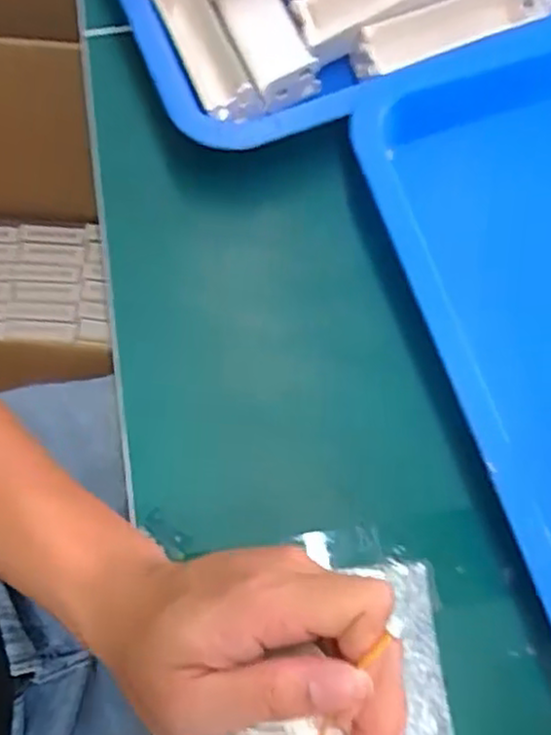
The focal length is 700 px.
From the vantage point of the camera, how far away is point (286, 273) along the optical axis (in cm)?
37.5

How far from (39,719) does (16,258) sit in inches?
31.79

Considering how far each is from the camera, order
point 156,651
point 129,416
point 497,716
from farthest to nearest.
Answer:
point 129,416 > point 497,716 > point 156,651

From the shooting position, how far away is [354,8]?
0.400 m

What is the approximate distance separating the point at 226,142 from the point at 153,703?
27.1cm

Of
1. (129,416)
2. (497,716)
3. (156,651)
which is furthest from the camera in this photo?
(129,416)

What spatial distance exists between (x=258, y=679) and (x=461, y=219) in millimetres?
299

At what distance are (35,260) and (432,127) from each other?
0.823m

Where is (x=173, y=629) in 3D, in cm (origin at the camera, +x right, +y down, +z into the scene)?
(-3.7, 9.4, 23.6)

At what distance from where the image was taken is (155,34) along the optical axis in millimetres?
397

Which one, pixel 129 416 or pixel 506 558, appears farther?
pixel 129 416

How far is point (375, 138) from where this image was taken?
1.247 feet

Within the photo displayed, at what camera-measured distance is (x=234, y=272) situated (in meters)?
0.379

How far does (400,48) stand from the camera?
403 millimetres

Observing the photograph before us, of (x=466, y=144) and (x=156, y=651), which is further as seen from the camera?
(x=466, y=144)

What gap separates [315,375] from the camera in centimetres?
36.7

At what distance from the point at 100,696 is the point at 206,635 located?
0.818ft

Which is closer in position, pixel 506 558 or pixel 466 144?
pixel 506 558

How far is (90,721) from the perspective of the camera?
0.421 meters

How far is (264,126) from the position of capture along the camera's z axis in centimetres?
37.1

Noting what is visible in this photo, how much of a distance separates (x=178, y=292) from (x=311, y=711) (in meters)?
0.232

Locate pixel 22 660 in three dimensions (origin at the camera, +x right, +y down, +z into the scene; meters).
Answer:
(-0.153, 0.179, 0.398)

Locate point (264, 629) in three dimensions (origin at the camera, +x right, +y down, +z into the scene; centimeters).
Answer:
(-0.4, 9.1, 23.1)
